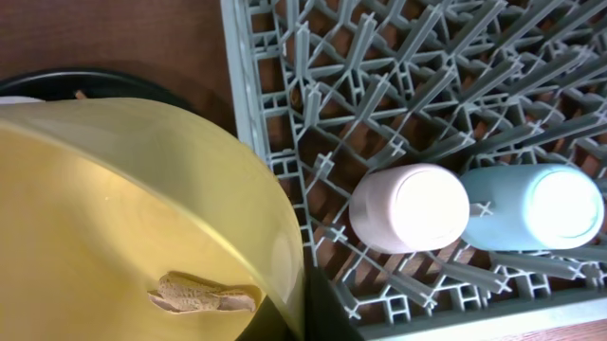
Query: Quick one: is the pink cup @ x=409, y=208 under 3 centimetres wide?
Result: No.
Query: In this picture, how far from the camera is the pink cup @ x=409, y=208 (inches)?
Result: 7.9 inches.
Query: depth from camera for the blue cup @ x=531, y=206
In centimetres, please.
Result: 20.5 centimetres.
